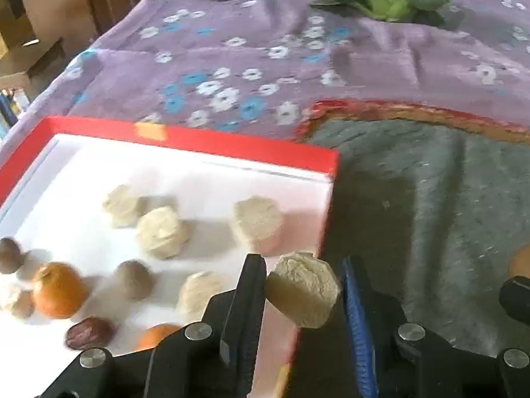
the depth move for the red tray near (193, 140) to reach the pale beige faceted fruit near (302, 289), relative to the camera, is closer
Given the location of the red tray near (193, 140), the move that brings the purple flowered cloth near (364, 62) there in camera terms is 135 mm left, 90 mm down and 99 mm back.
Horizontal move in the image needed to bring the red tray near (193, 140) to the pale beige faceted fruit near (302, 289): right.
